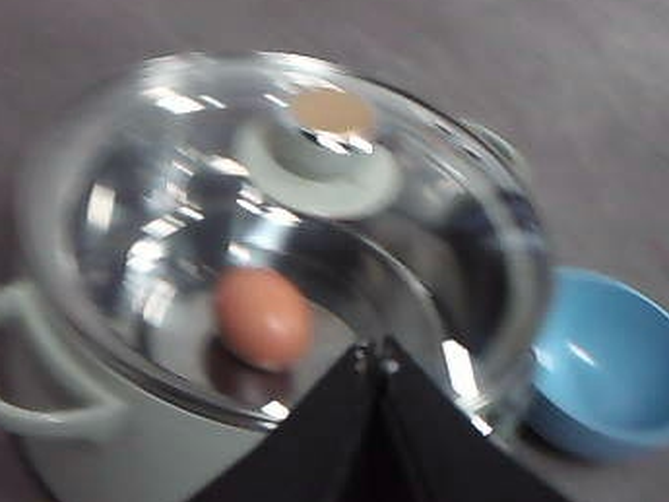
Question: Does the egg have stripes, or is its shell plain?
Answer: The egg's shell looks plain, with no stripes.

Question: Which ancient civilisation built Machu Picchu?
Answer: The Inca

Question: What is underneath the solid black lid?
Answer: The lid isn't solid black but see-through, and an egg can be seen beneath it.

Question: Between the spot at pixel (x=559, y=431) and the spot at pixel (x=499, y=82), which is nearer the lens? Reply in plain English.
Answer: The nearer one is the spot at pixel (x=559, y=431).

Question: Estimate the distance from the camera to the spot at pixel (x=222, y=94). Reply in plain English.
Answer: It's about 465 millimetres away.

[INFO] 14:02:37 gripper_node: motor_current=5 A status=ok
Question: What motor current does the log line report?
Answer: 5 A

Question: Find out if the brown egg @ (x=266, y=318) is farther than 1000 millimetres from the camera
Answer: no

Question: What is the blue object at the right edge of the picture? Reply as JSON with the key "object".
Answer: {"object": "bowl"}

